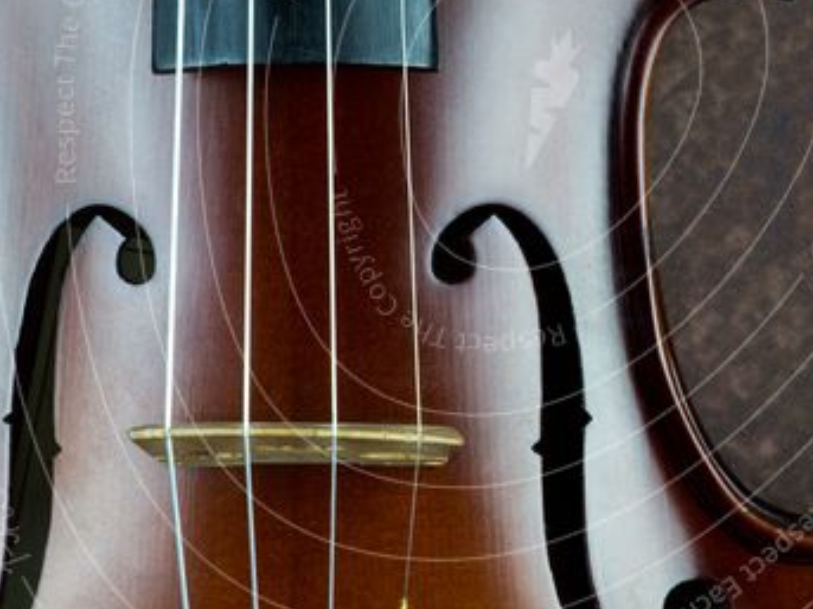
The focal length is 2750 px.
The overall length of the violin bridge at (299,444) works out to five centimetres.
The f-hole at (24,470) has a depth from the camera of thirty-eight centimetres.
